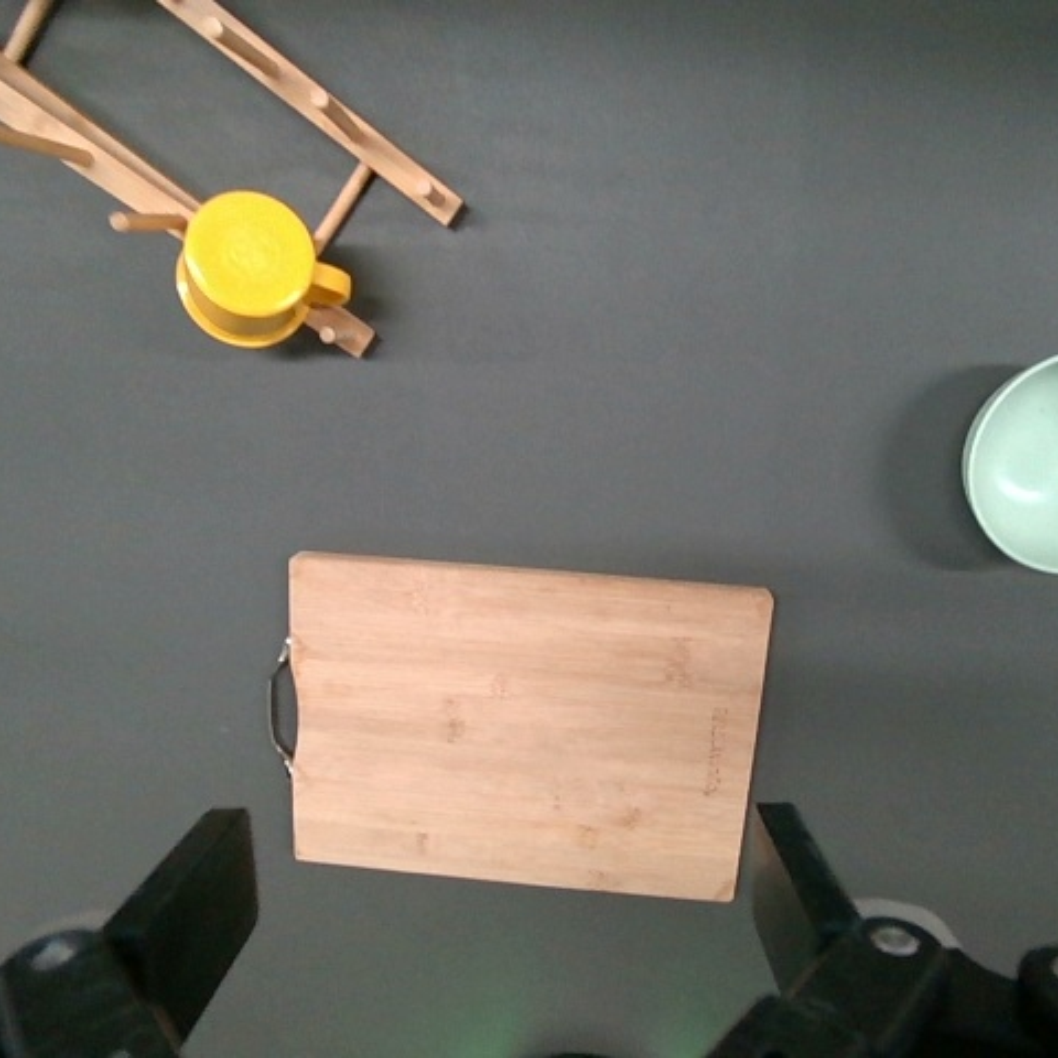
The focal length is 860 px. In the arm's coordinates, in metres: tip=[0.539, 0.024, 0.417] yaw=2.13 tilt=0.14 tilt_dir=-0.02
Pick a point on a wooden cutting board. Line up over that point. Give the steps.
Wooden cutting board: pixel (512, 726)
Spot straight below the gripper: (591, 503)
Gap right in the picture ≈ -0.058 m
Gap up in the picture ≈ -0.157 m
Picture right, in the arm's axes = (cos(yaw), sin(yaw)) = (cos(2.13), sin(2.13)) = (-0.531, 0.848)
Picture up, in the arm's axes = (-sin(yaw), cos(yaw)) = (-0.848, -0.531)
Move = gap right · picture right + gap up · picture up = -0.058 · (-0.531, 0.848) + (-0.157) · (-0.848, -0.531) = (0.164, 0.034) m
Goal = tip + move = (0.539, 0.024) + (0.164, 0.034) = (0.703, 0.058) m
Distance to move = √(0.164² + 0.034²) = 0.167 m
Already lined up (within 0.02 m)? 0.167 ≥ 0.02, so no
